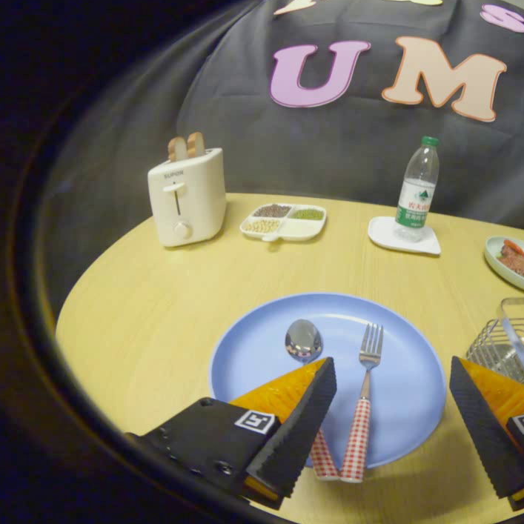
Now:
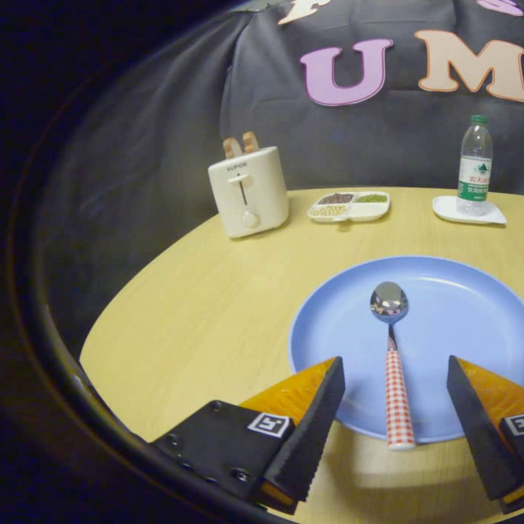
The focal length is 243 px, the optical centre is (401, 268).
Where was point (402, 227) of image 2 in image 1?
[332, 251]
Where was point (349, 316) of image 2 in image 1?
[266, 351]
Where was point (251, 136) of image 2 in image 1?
[197, 138]
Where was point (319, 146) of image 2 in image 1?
[269, 148]
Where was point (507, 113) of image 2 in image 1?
[466, 132]
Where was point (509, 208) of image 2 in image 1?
[448, 234]
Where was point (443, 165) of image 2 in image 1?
[390, 180]
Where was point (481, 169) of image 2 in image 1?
[422, 195]
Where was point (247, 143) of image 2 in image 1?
[191, 146]
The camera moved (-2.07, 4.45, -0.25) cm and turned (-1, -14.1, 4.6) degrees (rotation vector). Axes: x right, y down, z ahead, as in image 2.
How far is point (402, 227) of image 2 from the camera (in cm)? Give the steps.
Same point in image 1: (332, 251)
Lens distortion: too large to triangulate
Depth by eye ~ 40.6 cm
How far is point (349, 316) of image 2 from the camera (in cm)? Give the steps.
Same point in image 1: (266, 351)
Lens distortion: too large to triangulate
Depth by eye ~ 21.6 cm
